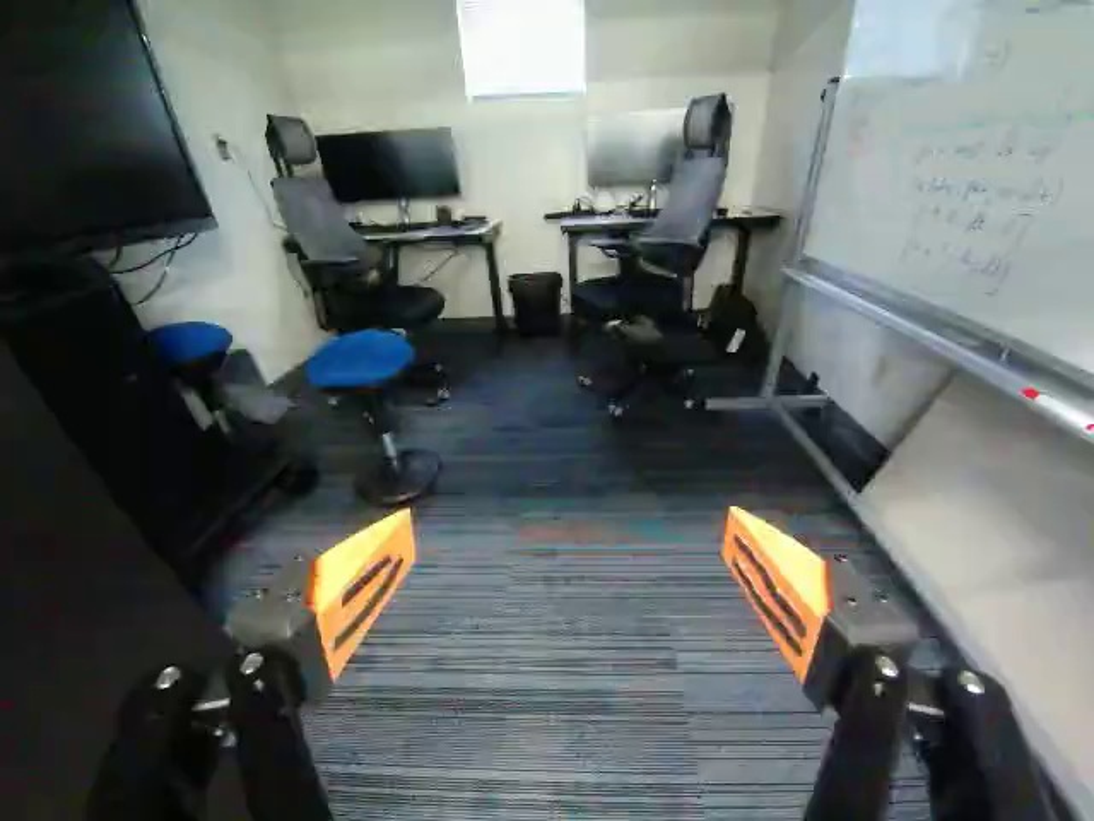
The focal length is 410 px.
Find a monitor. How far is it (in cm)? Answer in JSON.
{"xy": [366, 163], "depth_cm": 249.2}
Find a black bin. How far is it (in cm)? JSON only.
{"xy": [537, 291], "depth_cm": 285.7}
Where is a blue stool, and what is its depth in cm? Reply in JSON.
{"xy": [351, 368], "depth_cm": 124.8}
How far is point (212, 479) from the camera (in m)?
1.378
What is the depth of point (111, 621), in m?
0.691
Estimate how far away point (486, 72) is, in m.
2.387
